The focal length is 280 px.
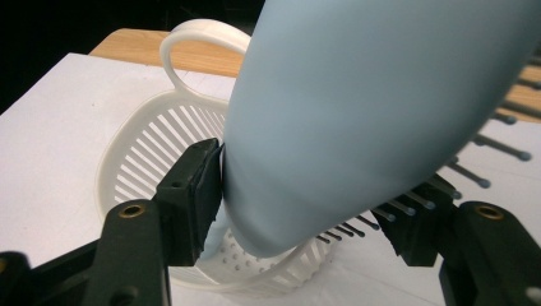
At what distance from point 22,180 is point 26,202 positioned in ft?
0.124

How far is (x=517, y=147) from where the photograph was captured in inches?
7.82

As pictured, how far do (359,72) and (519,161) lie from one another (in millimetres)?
210

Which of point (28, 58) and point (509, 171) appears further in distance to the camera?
point (28, 58)

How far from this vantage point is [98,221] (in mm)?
255

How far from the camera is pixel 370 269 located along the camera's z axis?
0.585 feet

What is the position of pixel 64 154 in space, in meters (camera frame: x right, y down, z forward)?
(-0.240, 0.003, 0.322)

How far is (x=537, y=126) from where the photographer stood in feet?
0.667

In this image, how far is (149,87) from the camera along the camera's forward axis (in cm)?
35.6

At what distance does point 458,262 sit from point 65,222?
0.315m

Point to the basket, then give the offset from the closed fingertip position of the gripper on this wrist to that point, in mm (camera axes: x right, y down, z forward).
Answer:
(146,145), offset (-93, -11, 77)

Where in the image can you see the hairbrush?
[357, 115]

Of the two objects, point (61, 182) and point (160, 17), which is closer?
point (61, 182)

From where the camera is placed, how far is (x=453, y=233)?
7.0 centimetres

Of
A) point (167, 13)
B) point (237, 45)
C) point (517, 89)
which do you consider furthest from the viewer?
point (167, 13)

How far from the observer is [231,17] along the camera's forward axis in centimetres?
130.6

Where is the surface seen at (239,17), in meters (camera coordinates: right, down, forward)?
(-0.143, -0.634, 1.292)

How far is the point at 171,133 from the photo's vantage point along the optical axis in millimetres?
200

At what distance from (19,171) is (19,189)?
0.031 m
